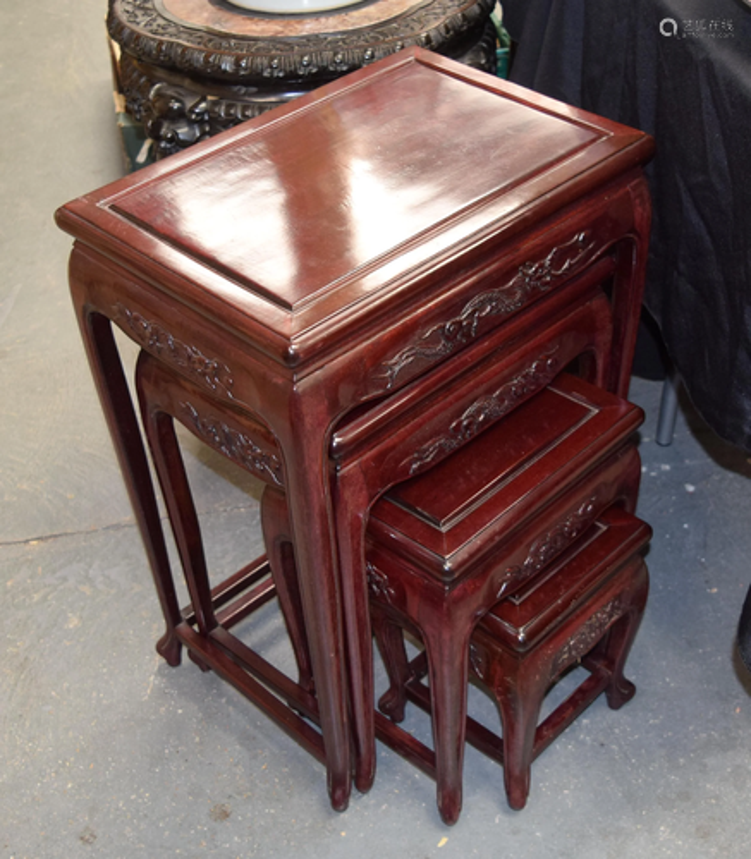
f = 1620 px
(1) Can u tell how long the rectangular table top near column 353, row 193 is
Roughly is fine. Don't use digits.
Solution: fifty-eight centimetres
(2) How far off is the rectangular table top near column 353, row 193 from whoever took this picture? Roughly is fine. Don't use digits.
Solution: one hundred sixty-nine centimetres
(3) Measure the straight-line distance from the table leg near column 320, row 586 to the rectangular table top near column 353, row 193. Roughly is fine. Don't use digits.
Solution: forty-one centimetres
